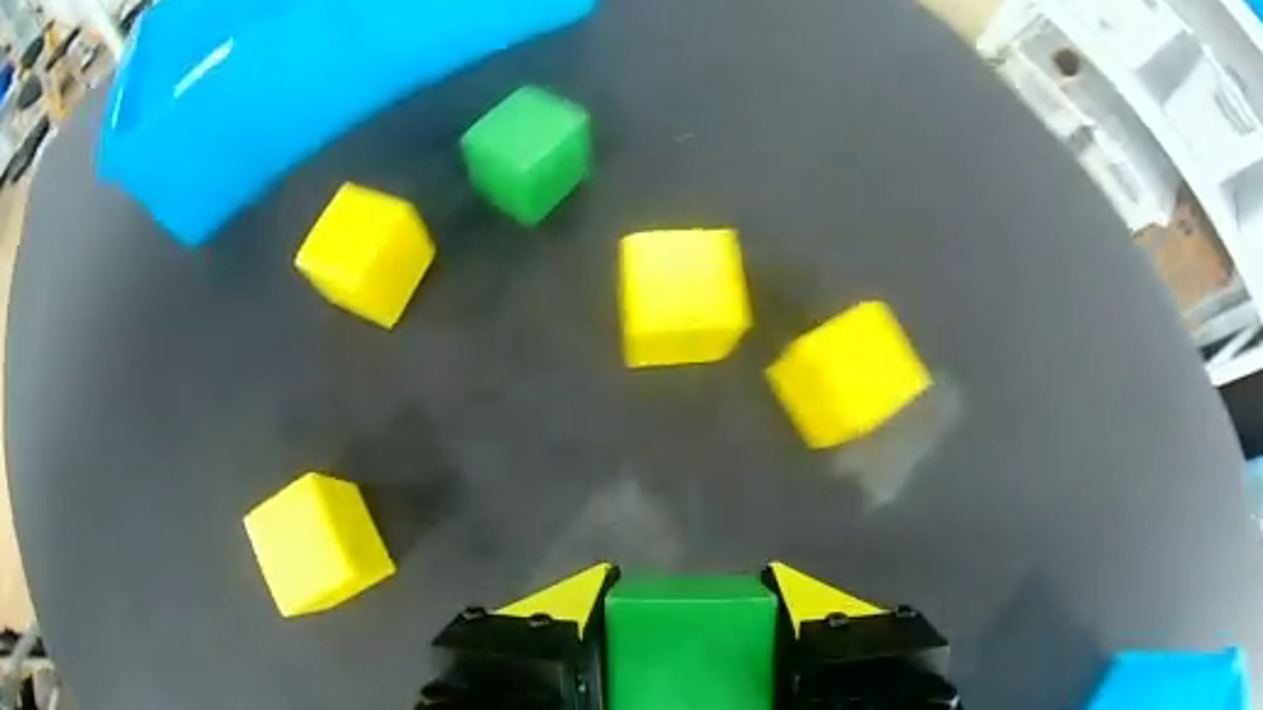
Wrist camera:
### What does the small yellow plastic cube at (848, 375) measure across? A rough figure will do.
4 centimeters

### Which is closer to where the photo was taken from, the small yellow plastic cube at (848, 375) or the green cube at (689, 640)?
the green cube

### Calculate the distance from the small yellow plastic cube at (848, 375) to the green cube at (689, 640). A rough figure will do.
8 centimeters

